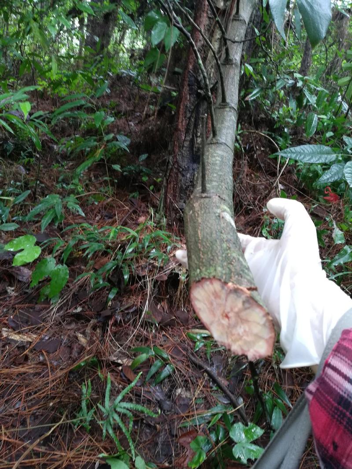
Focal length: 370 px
1. In the real world, how wide is the thin branch at 220,386?
Approximately 0.4 inches.
2. Measure the width of the cut branch stub at 225,280 from the image.
Approximately 3.2 inches.
3. So how far is the broad green leaf at 309,154 from the cut branch stub at 225,280?
Approximately 20.5 inches.
4. narrower than 3 inches, the broad green leaf at 309,154? True or false?
True.
5. Tell me the distance from the camera to the broad green leaf at 309,154.
Approximately 34.0 inches.
6. Which lies at the greater depth: the cut branch stub at 225,280 or the thin branch at 220,386?
The thin branch.
7. What's your best estimate of how long the broad green leaf at 309,154 is?
Approximately 5.1 inches.
